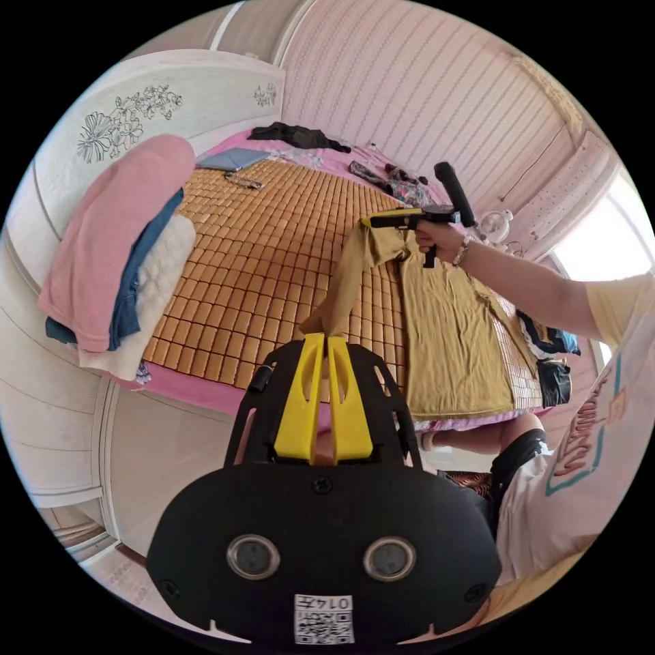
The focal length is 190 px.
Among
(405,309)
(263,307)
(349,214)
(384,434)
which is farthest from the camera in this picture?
(349,214)

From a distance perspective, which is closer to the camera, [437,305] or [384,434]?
[384,434]

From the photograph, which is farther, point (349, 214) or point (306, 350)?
point (349, 214)

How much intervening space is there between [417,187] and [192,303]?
1.02 meters

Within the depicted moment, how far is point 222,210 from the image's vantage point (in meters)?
0.38

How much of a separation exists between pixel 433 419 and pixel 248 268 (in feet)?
1.55

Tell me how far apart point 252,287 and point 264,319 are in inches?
2.68

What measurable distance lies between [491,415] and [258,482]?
1.970ft

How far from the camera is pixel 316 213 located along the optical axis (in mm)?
473

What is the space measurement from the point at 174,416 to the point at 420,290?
981 millimetres

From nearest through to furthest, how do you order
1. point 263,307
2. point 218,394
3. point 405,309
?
point 218,394 < point 263,307 < point 405,309

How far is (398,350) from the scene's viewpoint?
14.11 inches

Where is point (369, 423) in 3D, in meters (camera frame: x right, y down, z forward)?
(0.015, 0.035, 0.070)

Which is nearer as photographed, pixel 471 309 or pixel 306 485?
pixel 306 485

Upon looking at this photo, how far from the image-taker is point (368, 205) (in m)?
0.59

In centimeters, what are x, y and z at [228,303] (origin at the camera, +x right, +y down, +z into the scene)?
(-17.2, -5.1, 29.7)

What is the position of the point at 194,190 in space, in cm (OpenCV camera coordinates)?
(-40.0, -41.9, 38.5)

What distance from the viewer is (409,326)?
38.2 cm

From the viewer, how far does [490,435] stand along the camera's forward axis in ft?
1.71

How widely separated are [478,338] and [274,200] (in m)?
0.72

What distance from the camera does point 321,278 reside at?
0.37 metres

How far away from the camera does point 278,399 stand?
7.7cm

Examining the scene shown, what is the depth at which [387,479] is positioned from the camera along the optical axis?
0.05 m
